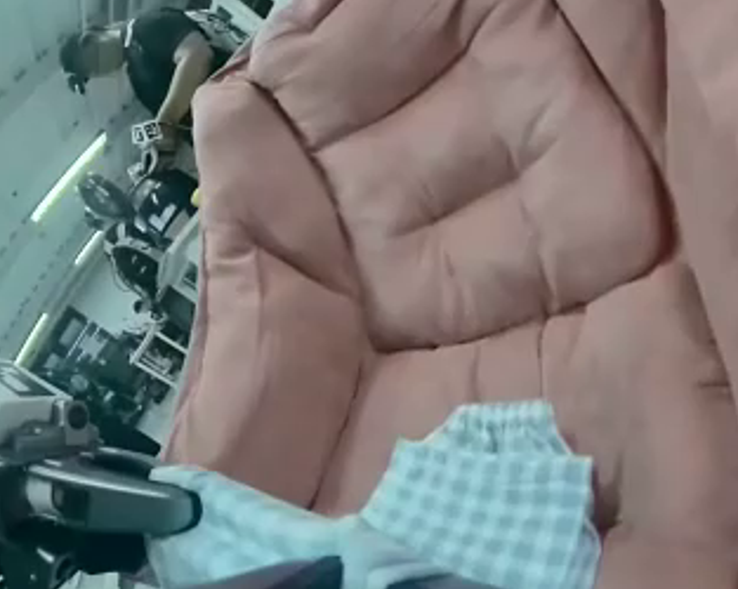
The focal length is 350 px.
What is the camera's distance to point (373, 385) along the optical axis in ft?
1.368

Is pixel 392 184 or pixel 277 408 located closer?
pixel 277 408

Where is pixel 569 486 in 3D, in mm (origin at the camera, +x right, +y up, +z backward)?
(141, -125, -200)

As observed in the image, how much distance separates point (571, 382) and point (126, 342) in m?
5.382

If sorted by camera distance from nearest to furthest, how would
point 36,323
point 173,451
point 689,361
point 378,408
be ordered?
point 689,361
point 173,451
point 378,408
point 36,323

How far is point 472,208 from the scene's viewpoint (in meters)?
0.404

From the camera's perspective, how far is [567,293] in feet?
1.063

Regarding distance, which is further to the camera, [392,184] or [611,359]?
[392,184]

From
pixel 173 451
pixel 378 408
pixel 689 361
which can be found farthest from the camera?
pixel 378 408

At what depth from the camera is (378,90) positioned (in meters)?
0.423

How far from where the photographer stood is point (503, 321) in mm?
382

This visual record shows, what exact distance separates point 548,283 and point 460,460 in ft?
0.631

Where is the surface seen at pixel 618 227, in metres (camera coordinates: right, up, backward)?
(0.206, 0.064, -0.269)

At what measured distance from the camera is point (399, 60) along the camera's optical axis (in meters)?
0.391

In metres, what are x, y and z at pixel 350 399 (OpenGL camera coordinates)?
(-0.022, -0.125, -0.410)

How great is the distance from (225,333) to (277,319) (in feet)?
0.219

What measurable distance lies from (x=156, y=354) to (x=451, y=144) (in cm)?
504.5

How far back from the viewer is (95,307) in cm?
421.7

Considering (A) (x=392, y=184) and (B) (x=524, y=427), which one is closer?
(B) (x=524, y=427)

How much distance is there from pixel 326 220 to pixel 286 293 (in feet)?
0.398

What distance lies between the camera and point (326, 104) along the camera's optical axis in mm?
456

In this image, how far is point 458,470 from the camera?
266mm

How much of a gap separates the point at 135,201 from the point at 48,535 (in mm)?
1391
